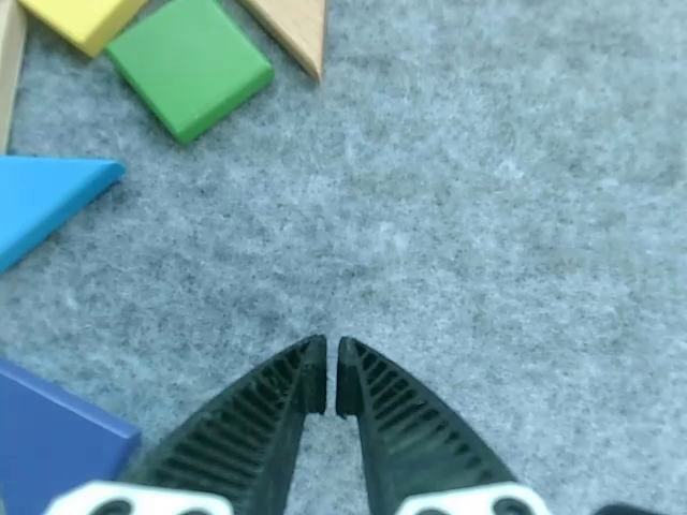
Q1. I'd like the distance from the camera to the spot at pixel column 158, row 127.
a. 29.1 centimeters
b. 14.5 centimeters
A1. b. 14.5 centimeters

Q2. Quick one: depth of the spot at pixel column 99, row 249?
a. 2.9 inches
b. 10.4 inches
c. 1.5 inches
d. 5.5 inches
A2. d. 5.5 inches

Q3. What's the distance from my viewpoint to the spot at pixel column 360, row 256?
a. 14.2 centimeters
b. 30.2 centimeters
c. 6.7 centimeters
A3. a. 14.2 centimeters

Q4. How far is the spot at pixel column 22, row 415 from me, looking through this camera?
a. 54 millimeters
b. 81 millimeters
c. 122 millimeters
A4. c. 122 millimeters

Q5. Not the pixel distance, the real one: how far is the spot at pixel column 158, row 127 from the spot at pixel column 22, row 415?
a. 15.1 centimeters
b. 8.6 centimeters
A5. b. 8.6 centimeters

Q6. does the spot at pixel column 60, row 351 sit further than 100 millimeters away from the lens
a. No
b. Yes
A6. b. Yes

